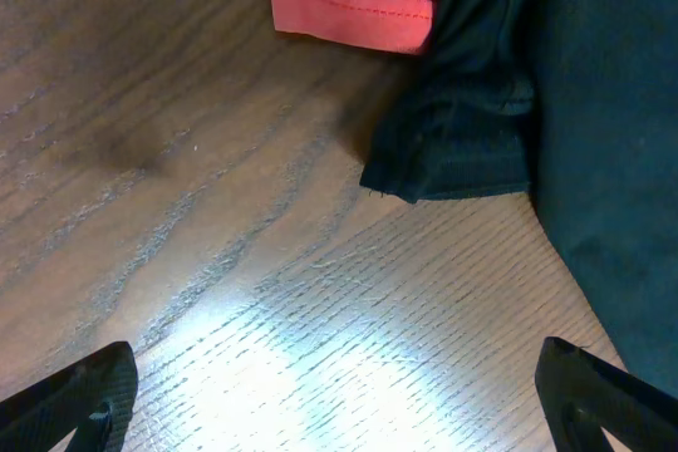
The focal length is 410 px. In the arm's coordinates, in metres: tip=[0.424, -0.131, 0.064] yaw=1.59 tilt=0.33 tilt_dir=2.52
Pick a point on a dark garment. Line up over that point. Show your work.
Dark garment: at (628, 60)
Where the gripper would land: (297, 278)
Error right in the picture ≈ 0.116 m
Error up in the picture ≈ 0.085 m
Picture right, in the arm's axes = (cos(yaw), sin(yaw)) = (cos(1.59), sin(1.59)) = (-0.019, 1.000)
Picture up, in the arm's axes = (-sin(yaw), cos(yaw)) = (-1.000, -0.019)
Move = error right × picture right + error up × picture up = 0.116 × (-0.019, 1.000) + 0.085 × (-1.000, -0.019) = (-0.087, 0.114) m
Target = tip + move = (0.424, -0.131) + (-0.087, 0.114) = (0.337, -0.017) m
Length of the move = √((-0.087)² + 0.114²) = 0.143 m
Lined up already (within 0.02 m)? 0.143 ≥ 0.02, so no
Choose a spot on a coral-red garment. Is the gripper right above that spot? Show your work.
Coral-red garment: at (374, 24)
Where the gripper would land: (297, 278)
Error right in the picture ≈ 0.026 m
Error up in the picture ≈ 0.096 m
Picture right, in the arm's axes = (cos(yaw), sin(yaw)) = (cos(1.59), sin(1.59)) = (-0.019, 1.000)
Picture up, in the arm's axes = (-sin(yaw), cos(yaw)) = (-1.000, -0.019)
Move = error right × picture right + error up × picture up = 0.026 × (-0.019, 1.000) + 0.096 × (-1.000, -0.019) = (-0.096, 0.024) m
Target = tip + move = (0.424, -0.131) + (-0.096, 0.024) = (0.328, -0.107) m
Length of the move = √((-0.096)² + 0.024²) = 0.099 m
Lined up (within 0.02 m)? 0.099 ≥ 0.02, so no
